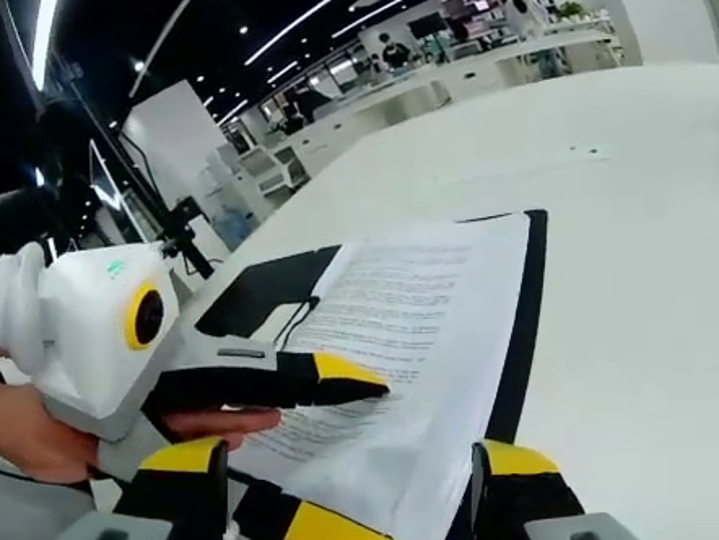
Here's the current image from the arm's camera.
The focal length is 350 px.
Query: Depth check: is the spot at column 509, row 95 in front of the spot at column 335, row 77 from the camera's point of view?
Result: Yes.
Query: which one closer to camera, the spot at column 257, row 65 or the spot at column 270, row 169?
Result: The spot at column 270, row 169.
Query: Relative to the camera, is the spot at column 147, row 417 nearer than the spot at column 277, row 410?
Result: Yes.
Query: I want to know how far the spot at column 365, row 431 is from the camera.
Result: About 181 millimetres.
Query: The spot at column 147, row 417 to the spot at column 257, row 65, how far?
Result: About 6138 millimetres.
